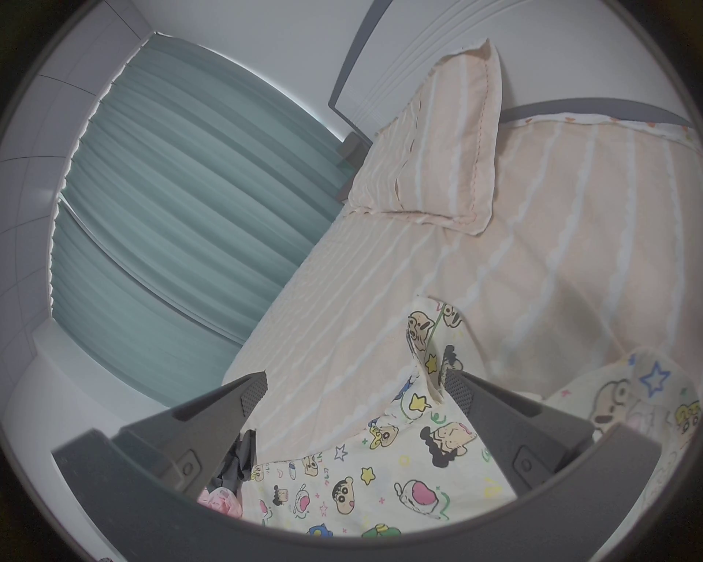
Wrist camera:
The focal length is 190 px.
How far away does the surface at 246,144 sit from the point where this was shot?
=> Approximately 100.2 cm
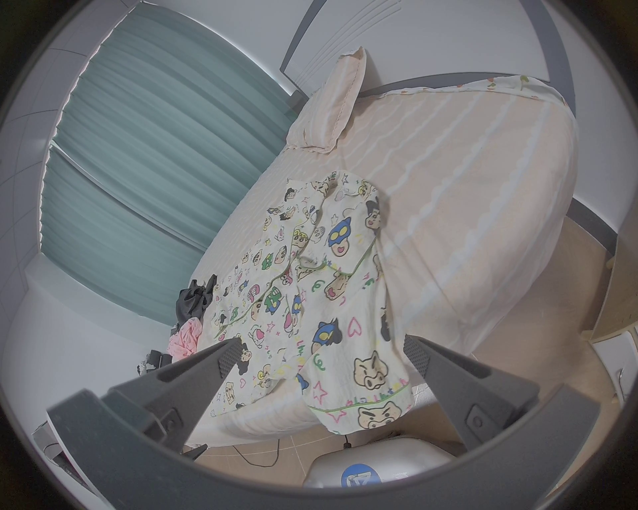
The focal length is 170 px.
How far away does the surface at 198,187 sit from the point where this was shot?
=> Approximately 134.8 cm
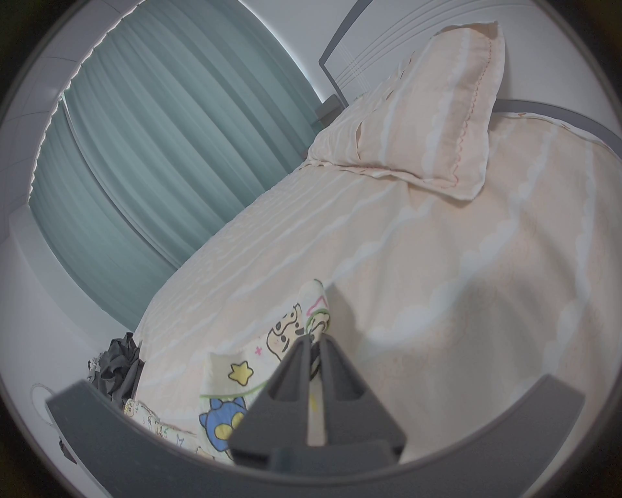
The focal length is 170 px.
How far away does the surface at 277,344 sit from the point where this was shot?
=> Approximately 11.7 cm
